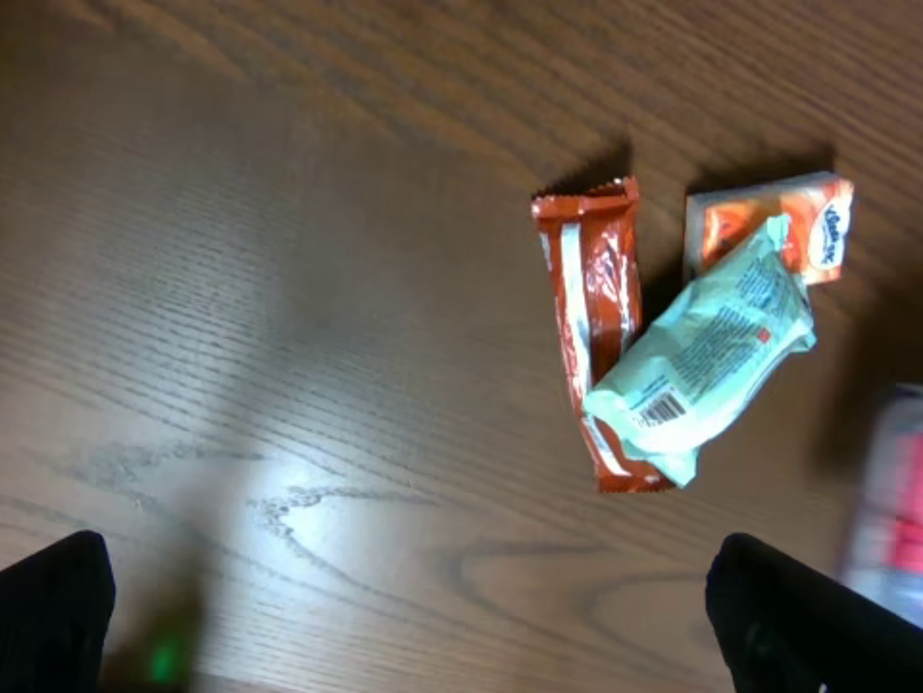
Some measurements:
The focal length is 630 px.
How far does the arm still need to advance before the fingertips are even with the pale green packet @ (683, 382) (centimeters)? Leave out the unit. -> 18.3
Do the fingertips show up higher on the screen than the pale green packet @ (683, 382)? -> no
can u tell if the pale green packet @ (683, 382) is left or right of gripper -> right
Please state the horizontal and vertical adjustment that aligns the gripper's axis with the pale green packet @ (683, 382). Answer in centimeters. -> right by 12.8 and down by 7.0
